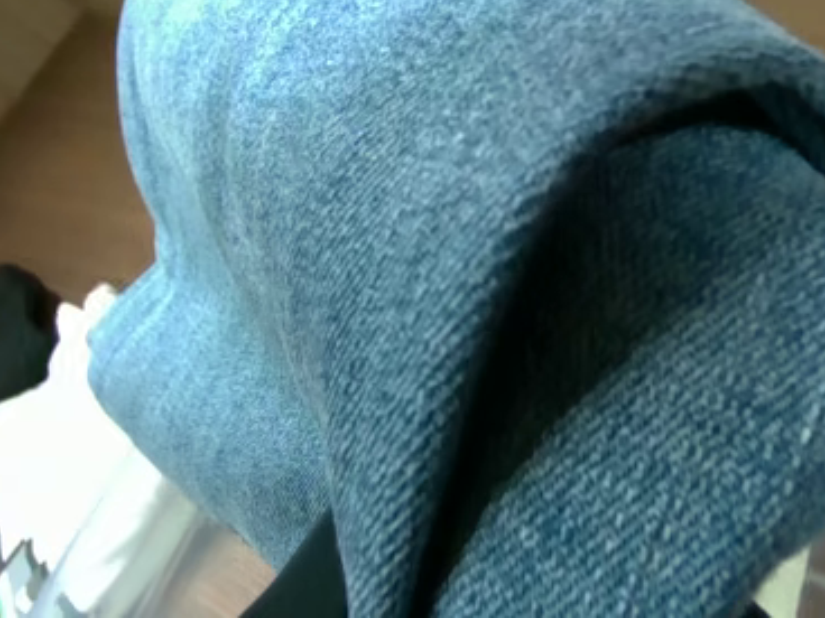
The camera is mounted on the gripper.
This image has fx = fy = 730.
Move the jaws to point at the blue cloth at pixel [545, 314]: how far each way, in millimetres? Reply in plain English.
Slide 3 mm right and 34 mm up.
